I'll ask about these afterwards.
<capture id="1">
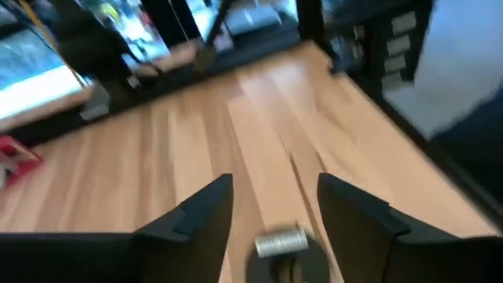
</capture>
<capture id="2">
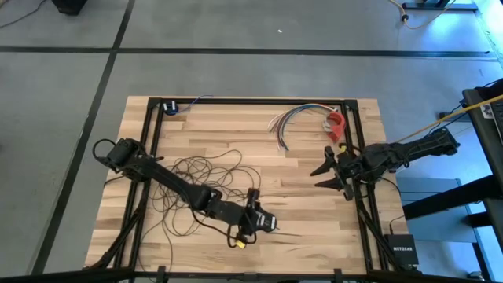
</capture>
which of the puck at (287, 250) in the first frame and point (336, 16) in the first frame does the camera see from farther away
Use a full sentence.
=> Of the two, the puck at (287, 250) in the first frame and point (336, 16) in the first frame, the farther is point (336, 16) in the first frame.
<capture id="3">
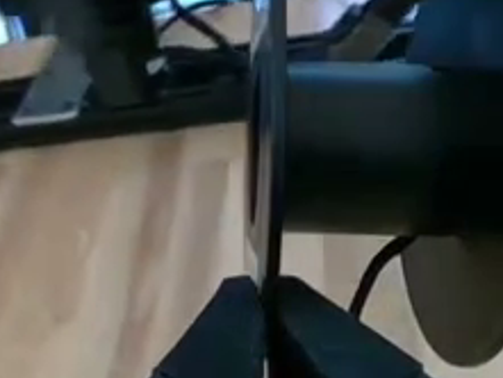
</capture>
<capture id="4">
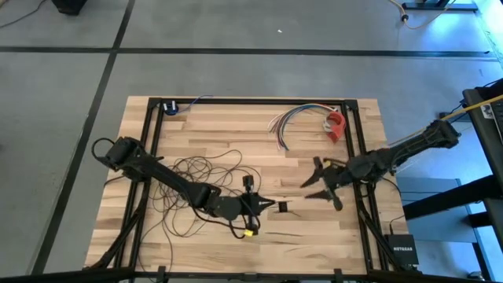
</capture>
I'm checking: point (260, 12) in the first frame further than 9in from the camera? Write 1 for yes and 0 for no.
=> 1
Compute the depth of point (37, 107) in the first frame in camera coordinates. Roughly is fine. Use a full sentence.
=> Looking through the camera, point (37, 107) in the first frame is about 23in away.
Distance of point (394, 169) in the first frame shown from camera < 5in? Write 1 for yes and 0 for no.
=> 0
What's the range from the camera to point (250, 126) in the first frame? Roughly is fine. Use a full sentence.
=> Point (250, 126) in the first frame has a depth from the camera of 14in.
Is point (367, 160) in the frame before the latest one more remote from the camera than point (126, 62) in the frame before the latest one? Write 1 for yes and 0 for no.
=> 0
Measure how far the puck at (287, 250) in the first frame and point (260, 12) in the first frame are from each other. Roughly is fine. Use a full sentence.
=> Measured point to point, the puck at (287, 250) in the first frame and point (260, 12) in the first frame are 19in apart.
